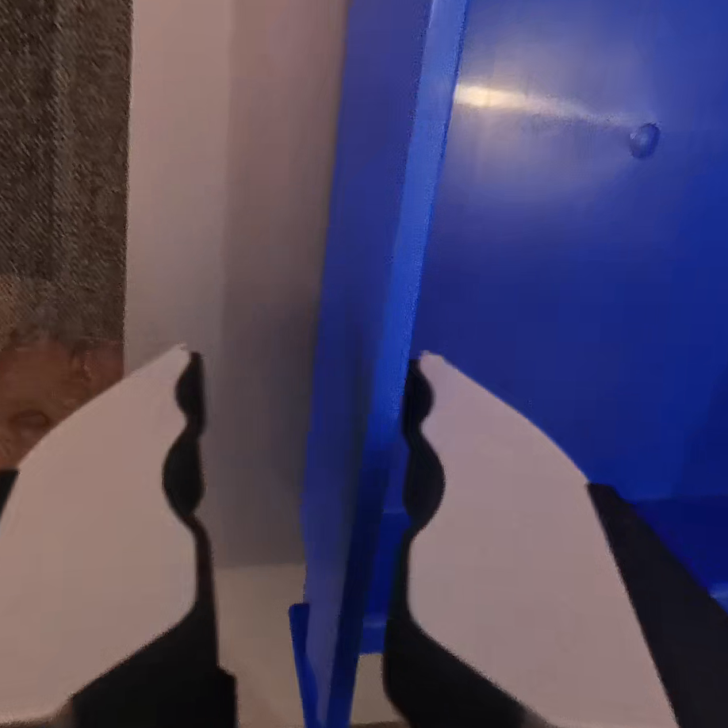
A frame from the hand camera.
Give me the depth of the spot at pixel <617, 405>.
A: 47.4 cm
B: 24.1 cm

B

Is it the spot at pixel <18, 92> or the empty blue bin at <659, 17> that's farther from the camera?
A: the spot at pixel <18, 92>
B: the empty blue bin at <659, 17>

A

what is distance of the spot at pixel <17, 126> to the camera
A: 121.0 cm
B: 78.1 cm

B

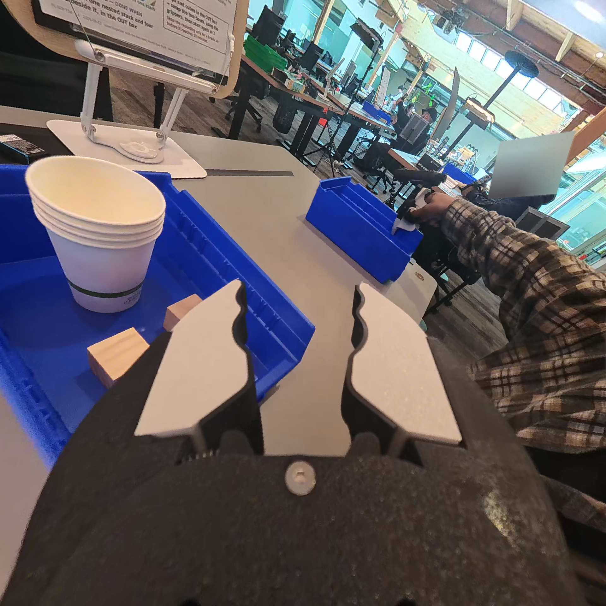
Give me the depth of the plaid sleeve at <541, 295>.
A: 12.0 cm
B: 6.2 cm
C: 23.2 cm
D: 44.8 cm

D

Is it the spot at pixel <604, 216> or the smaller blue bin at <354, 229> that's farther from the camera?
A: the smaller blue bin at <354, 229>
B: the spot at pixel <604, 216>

B

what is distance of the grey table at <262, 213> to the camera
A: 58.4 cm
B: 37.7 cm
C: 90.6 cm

A

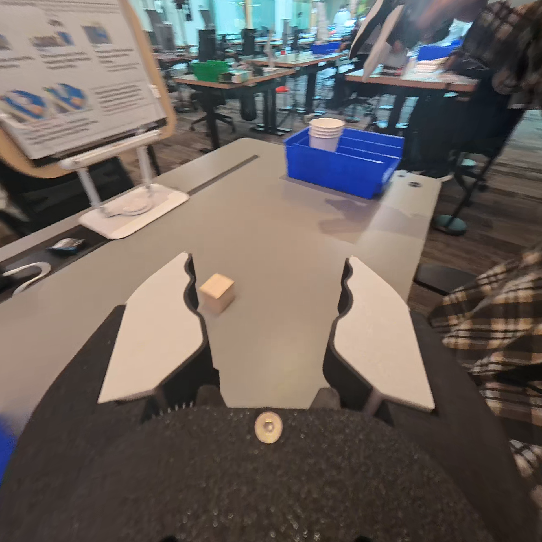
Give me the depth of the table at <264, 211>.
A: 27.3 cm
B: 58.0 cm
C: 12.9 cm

B

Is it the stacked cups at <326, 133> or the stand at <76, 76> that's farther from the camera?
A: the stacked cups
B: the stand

A

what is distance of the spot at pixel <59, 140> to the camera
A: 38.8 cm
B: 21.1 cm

A

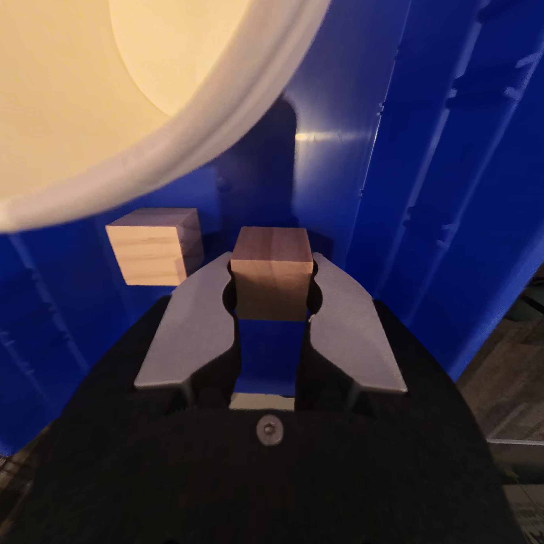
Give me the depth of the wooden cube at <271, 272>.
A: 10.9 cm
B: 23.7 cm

A

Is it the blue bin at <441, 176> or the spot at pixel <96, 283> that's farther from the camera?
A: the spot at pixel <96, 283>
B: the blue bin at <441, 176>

A

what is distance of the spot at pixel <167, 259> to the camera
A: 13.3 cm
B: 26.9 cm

A

